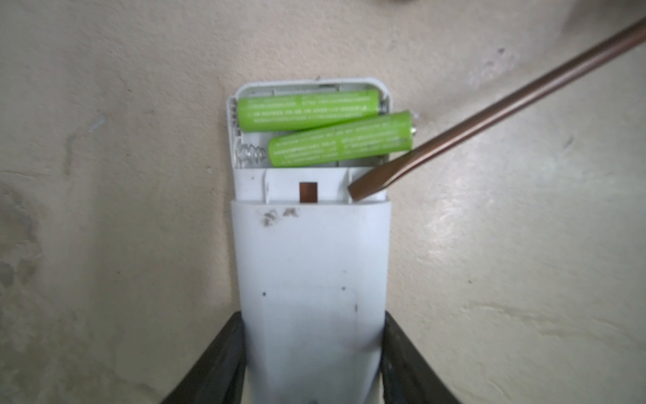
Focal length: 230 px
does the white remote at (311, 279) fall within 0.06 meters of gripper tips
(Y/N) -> Y
